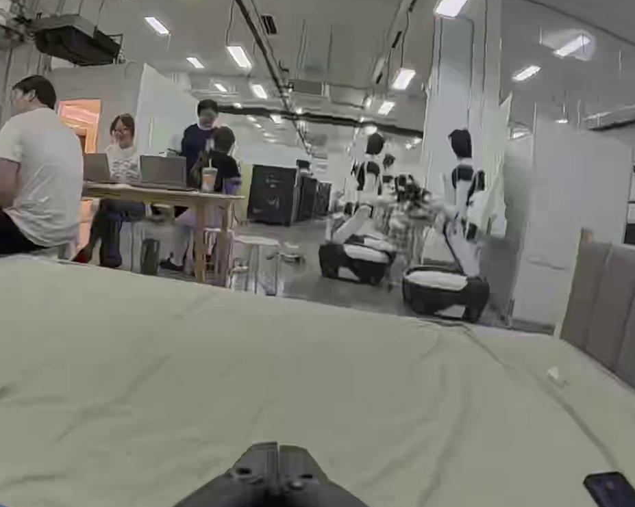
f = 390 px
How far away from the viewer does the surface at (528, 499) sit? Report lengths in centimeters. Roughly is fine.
about 39 centimeters

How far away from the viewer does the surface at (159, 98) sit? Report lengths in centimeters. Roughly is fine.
about 690 centimeters

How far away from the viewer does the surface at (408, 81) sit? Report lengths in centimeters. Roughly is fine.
about 690 centimeters

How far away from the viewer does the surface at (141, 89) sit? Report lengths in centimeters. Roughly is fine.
about 636 centimeters

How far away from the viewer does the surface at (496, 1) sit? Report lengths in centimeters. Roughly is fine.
about 520 centimeters

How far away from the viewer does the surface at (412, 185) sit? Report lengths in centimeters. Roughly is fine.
about 291 centimeters

